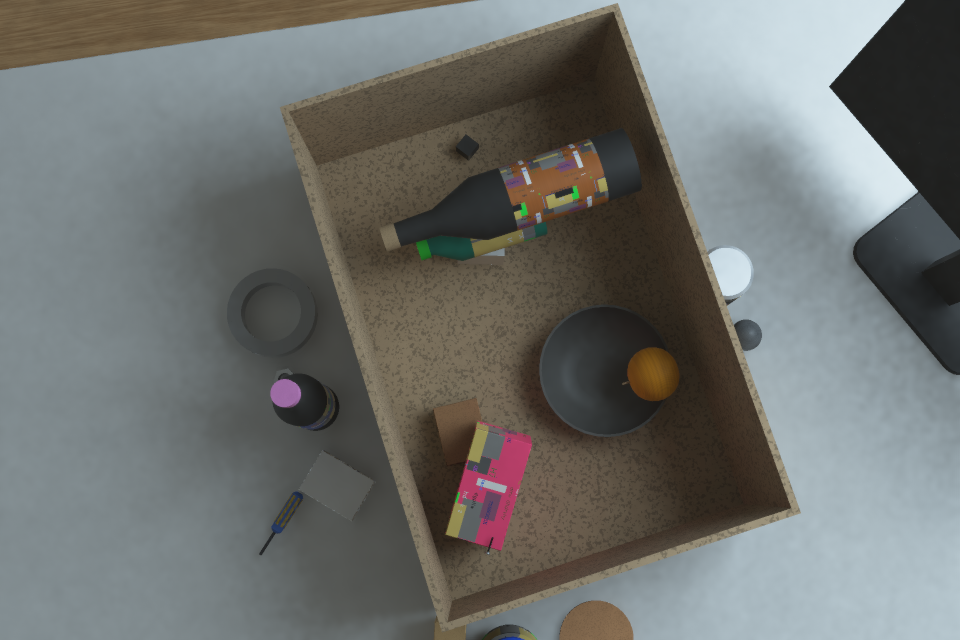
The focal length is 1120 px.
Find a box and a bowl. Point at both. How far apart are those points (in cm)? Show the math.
Box: at (489, 485), depth ≈ 130.2 cm
Bowl: at (598, 370), depth ≈ 142.2 cm
Offset across the image ≈ 19.0 cm
Depth offset = 142.2 - 130.2 = 12.0 cm
Straight-line distance = sqrt(offset across the image^2 + depth offset^2) = sqrt(19.0^2 + 12.0^2) = 22.5 cm
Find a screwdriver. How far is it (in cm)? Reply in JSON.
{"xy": [284, 516], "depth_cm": 138.8}
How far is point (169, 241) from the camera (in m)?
1.453
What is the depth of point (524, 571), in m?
1.391
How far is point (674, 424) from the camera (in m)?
1.417
